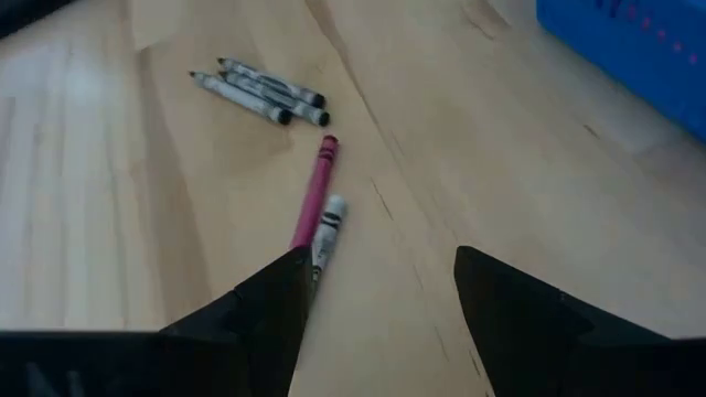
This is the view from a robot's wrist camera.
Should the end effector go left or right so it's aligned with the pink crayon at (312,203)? left
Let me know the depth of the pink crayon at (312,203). 17.9 cm
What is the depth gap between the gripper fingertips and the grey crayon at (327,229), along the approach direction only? 5.9 cm
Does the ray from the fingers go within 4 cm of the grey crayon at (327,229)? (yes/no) yes
